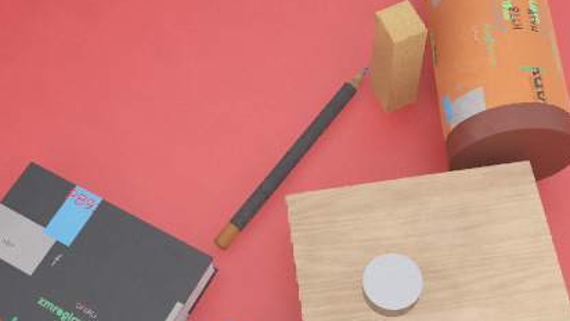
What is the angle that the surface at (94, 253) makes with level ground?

0°

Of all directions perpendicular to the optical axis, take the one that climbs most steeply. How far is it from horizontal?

28°

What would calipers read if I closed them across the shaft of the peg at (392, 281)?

2.9 centimetres

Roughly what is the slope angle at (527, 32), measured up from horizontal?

18°

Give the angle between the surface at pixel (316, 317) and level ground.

0°

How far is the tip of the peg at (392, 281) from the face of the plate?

1.2 centimetres

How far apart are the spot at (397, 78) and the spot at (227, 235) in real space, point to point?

13.2 centimetres

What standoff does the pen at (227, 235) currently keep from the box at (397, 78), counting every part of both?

0.5 centimetres

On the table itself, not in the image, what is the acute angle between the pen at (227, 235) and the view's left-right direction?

53°

